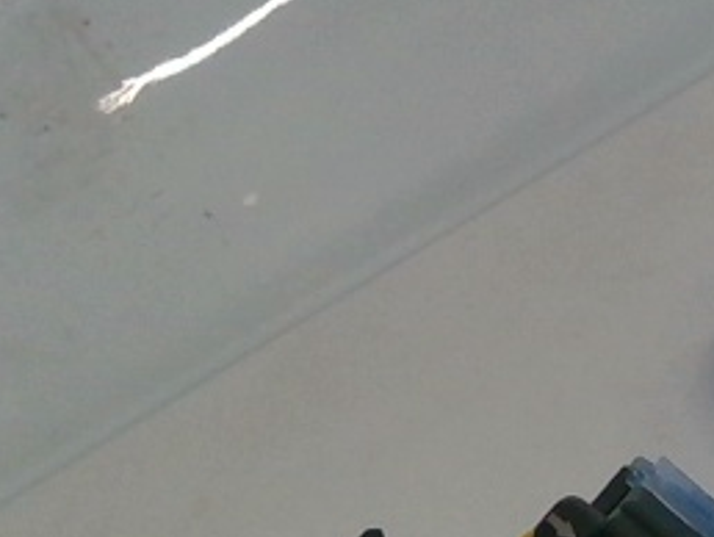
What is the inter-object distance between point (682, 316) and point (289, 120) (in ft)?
0.73

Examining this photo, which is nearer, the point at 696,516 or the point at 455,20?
the point at 696,516

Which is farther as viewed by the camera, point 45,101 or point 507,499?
point 45,101

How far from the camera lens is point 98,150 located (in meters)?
0.57

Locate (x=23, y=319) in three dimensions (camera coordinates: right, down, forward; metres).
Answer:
(-0.169, 0.027, 0.594)

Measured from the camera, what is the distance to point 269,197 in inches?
22.80

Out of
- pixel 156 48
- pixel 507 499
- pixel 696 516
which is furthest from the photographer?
pixel 156 48

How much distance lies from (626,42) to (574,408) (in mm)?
208

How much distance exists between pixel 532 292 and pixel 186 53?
0.660 ft

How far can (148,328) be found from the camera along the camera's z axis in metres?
0.60

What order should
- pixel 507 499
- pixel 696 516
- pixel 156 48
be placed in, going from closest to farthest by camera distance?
pixel 696 516 → pixel 507 499 → pixel 156 48

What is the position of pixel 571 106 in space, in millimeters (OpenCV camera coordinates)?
(111, -83, 571)

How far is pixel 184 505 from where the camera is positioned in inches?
21.25

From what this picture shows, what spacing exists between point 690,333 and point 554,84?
0.568 ft

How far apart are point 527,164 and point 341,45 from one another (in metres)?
0.11

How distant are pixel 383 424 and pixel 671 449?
142mm

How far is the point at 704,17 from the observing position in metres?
0.56

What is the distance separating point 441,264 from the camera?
559 millimetres

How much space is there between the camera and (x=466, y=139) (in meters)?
0.57

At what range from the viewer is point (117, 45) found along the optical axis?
55.1cm

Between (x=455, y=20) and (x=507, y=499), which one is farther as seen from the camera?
(x=455, y=20)

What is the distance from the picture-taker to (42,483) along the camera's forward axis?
1.992 ft

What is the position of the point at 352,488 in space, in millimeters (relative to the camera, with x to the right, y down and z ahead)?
(-1, 97, 491)
